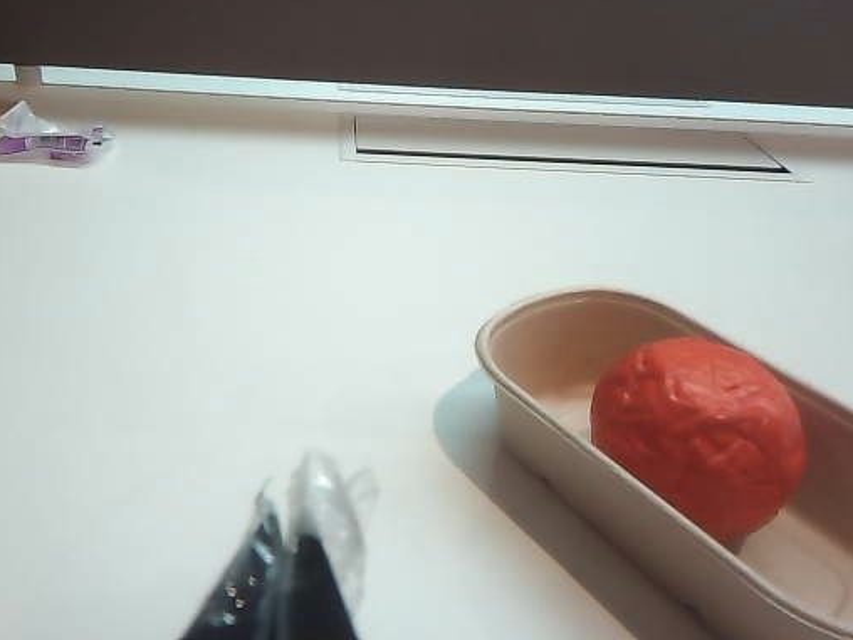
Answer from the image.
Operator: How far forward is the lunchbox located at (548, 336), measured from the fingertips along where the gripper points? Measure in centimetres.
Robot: About 23.1 cm along the axis.
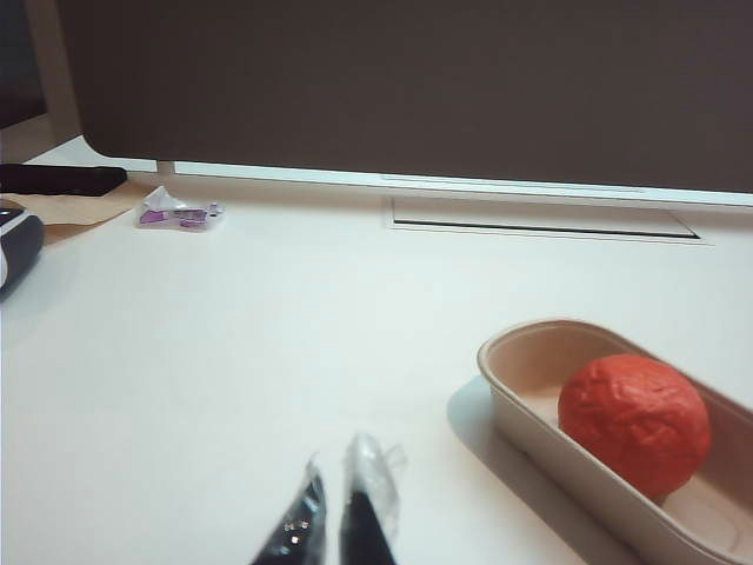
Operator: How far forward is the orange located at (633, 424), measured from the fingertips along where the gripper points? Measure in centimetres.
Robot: About 13.1 cm along the axis.
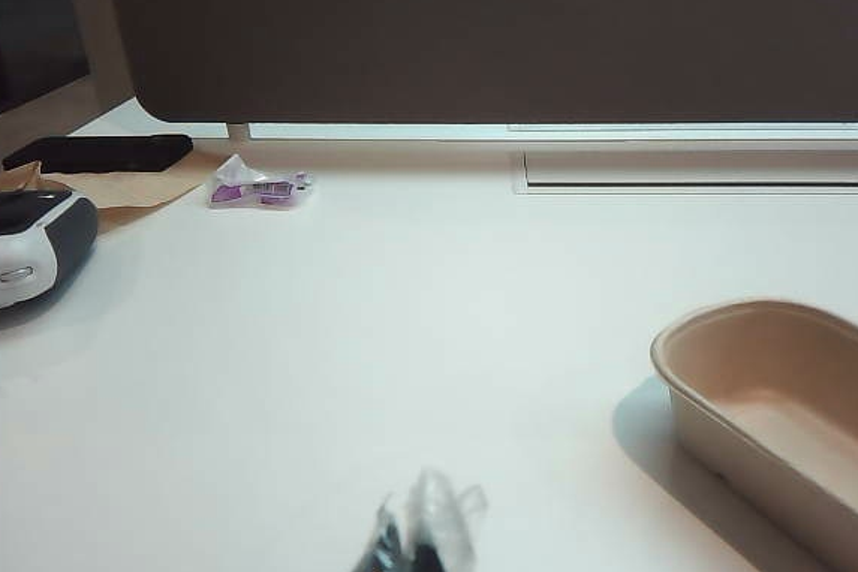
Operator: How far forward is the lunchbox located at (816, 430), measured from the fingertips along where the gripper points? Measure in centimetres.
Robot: About 19.5 cm along the axis.
